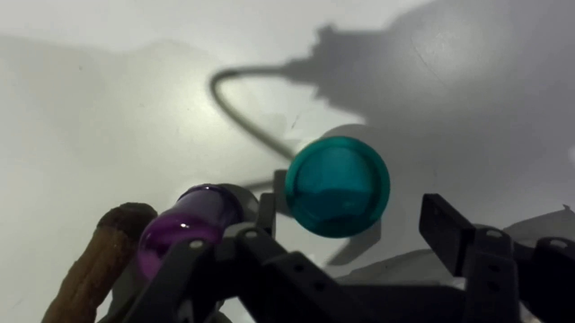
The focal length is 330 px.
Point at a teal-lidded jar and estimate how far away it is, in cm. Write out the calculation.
Pixel: (337, 186)
Edges: (284, 179), (389, 194)
Span in pixels = sqrt((389 - 284)^2 + (194 - 179)^2) = 106 px
True span: about 5.2 cm
Depth = focal length * true span / span in pixels = 330 * 5.2 / 106 = 16.2 cm
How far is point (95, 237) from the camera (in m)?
0.196
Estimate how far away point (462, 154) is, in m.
0.208
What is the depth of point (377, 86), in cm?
20.0
